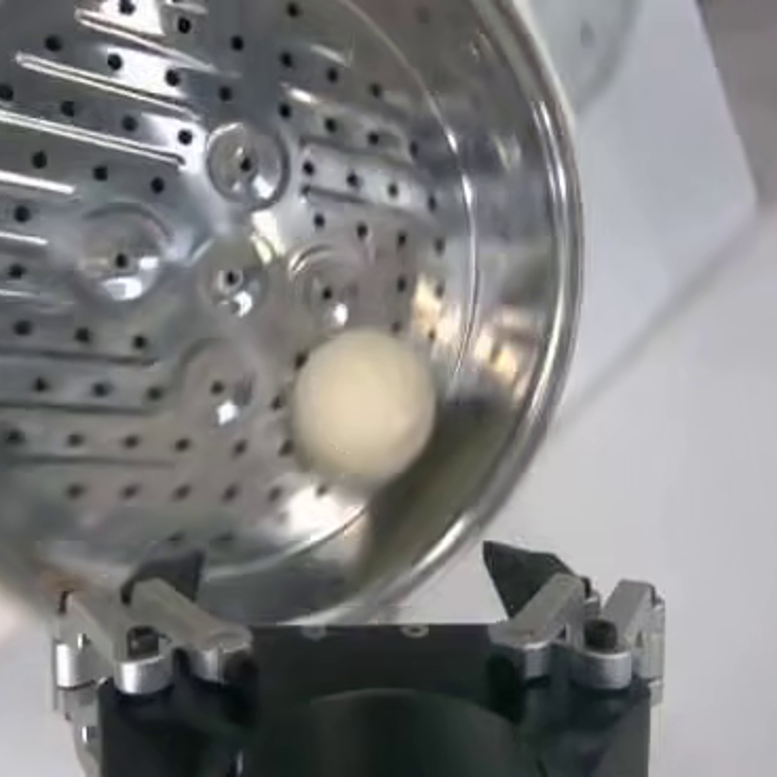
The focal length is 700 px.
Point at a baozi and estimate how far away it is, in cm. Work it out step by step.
Location: (364, 400)
Opposite edges: (332, 483), (392, 337)
Size in pixels = sqrt((392 - 332)^2 + (483 - 337)^2) = 158 px
True size ≈ 7.7 cm
Distance from the camera = focal length * true size / size in pixels = 700 * 7.7 / 158 = 34.1 cm
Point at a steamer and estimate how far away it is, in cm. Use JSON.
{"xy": [58, 193], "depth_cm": 28.6}
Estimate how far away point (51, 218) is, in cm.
28.6
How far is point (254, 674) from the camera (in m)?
0.147
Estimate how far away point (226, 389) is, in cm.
33.3
